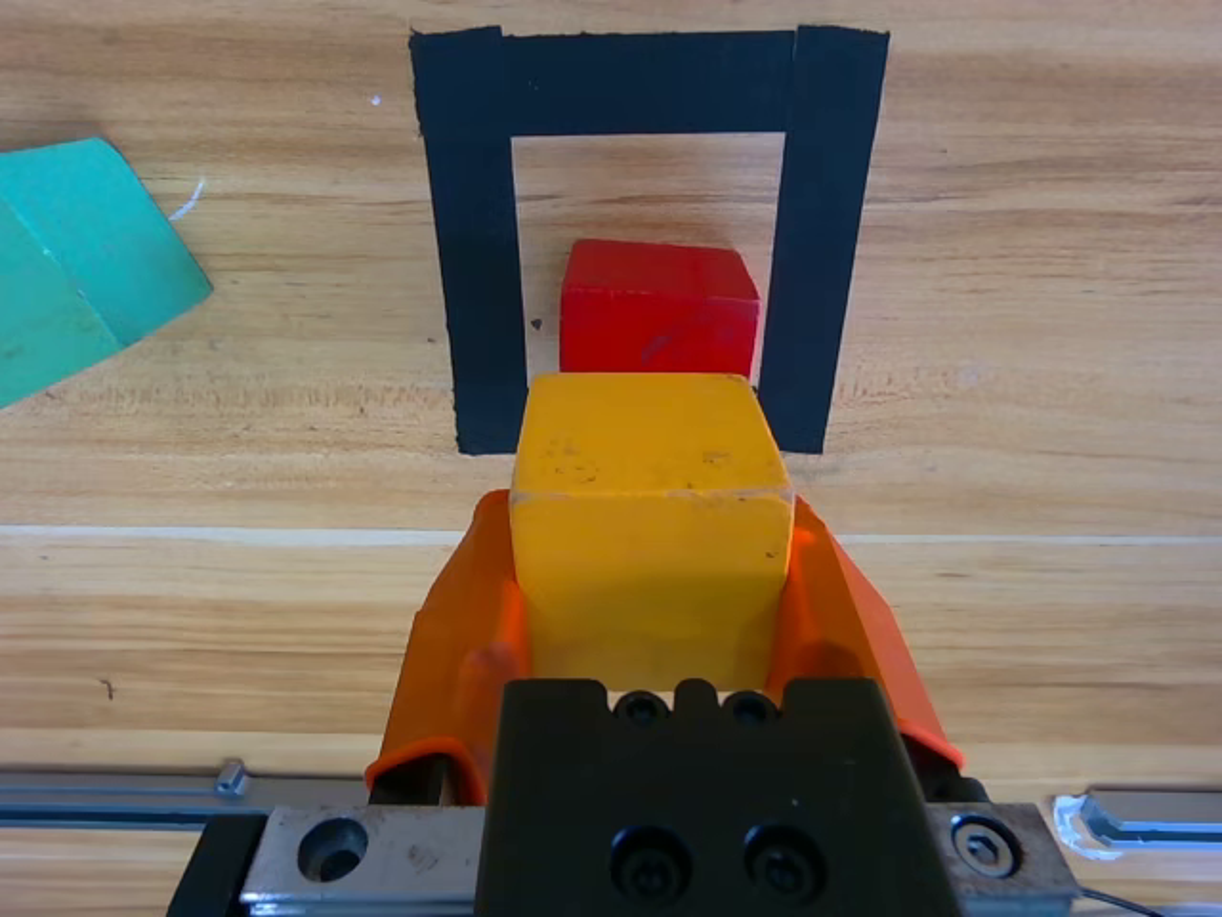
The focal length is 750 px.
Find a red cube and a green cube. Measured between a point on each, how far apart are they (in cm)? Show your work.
Red cube: pixel (659, 306), depth: about 14.8 cm
Green cube: pixel (79, 256), depth: about 15.2 cm
Difference across the image: about 11.9 cm
Depth difference = 15.2 - 14.8 = 0.4 cm
Distance = sqrt(difference across the image^2 + depth difference^2) = sqrt(11.9^2 + 0.4^2) = 11.9 cm
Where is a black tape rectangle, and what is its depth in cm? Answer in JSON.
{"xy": [485, 285], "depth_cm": 18.7}
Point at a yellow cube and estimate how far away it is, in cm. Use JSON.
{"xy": [652, 509], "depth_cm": 11.0}
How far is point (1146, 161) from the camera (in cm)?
16.8
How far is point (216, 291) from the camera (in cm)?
19.0
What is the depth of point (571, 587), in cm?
11.7
